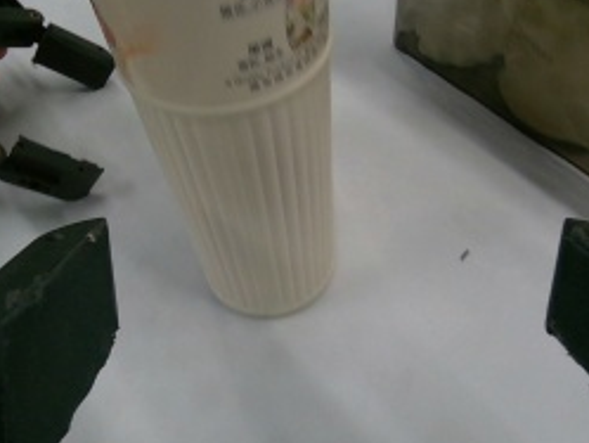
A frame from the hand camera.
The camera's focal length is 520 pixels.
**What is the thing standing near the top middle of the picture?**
It is a cream-coloured bottle or similar container with vertical ridges on its lower part.

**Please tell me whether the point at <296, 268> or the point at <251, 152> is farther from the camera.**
The point at <296, 268>

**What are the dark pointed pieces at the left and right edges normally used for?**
Gripping and picking up objects.

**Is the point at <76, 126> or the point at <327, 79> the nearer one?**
The point at <327, 79>

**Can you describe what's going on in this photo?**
A ridged, cream-coloured container with printed writing stands on a plain white surface. Dark gripper fingers reach in from the left and right edges, and part of a box-like object with a pale, rounded pattern or contents shows at the upper right.

